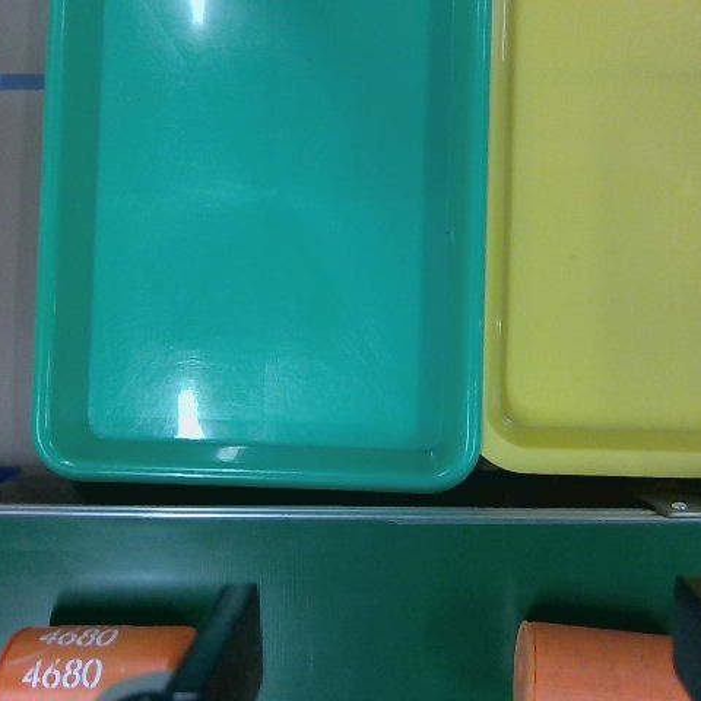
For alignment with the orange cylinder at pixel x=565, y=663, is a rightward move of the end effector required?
yes

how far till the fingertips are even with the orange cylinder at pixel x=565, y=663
about 5.4 in

